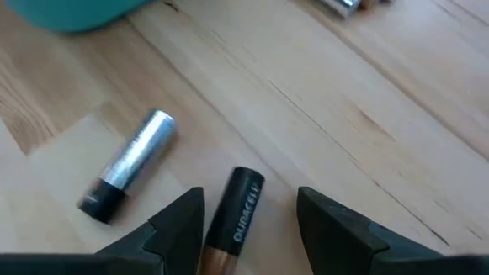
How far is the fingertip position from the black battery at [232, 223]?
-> 1.3 centimeters
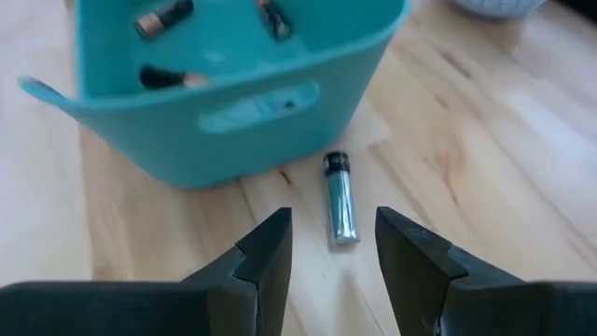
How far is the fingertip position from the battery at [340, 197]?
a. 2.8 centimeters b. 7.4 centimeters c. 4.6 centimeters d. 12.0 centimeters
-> c
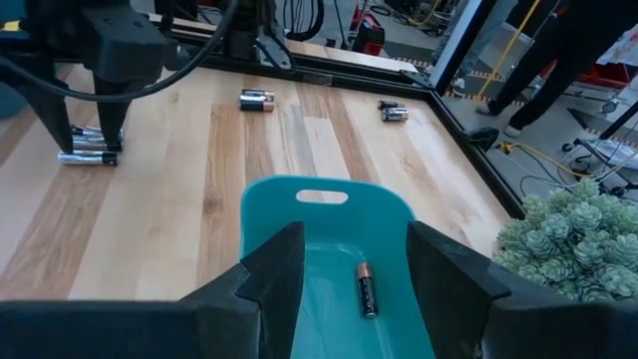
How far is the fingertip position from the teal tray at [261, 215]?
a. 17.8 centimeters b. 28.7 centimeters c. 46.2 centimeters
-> a
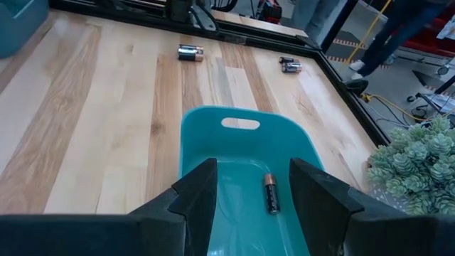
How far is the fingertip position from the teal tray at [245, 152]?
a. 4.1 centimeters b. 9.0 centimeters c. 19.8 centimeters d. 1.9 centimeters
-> c
